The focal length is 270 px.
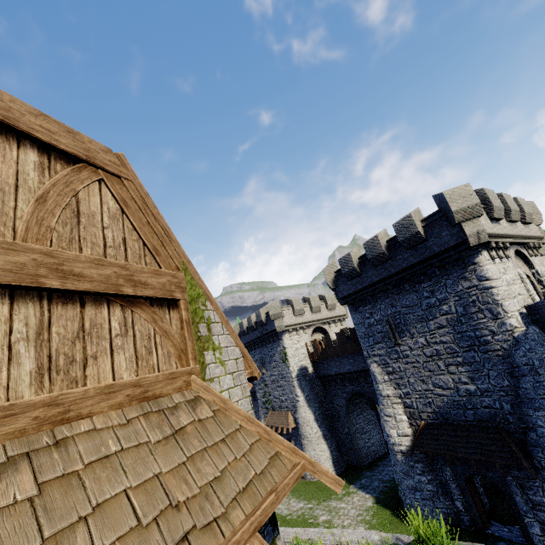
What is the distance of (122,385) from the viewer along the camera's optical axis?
2.56 metres

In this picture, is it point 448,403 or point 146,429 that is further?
point 448,403

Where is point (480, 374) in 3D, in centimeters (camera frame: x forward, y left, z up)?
(1421, -1086, -531)

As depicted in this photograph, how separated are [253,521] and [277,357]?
2947 centimetres

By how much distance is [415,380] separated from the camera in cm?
1723

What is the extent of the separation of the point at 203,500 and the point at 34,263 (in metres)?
2.43

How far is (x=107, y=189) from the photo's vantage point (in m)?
3.37

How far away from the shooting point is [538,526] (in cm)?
1251

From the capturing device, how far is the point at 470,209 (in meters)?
13.9

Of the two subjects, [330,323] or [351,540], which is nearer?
[351,540]

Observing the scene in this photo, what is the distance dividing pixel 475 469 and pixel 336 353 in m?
13.6

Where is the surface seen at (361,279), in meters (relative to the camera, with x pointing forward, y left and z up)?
(19.75, -6.45, -0.52)

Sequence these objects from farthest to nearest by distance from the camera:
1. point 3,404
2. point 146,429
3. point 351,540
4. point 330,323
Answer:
point 330,323, point 351,540, point 146,429, point 3,404

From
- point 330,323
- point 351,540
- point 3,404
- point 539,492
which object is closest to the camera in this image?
point 3,404

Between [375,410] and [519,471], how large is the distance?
16.1 meters

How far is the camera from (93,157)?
128 inches

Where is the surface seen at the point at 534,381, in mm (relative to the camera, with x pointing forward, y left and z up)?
(12242, -11764, -4878)

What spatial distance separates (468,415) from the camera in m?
14.8

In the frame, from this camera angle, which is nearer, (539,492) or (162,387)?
(162,387)

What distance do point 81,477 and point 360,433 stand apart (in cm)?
3025

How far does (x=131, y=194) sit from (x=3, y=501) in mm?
3101

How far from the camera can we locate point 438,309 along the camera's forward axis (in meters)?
15.8

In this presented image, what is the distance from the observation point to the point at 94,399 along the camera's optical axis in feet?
7.61
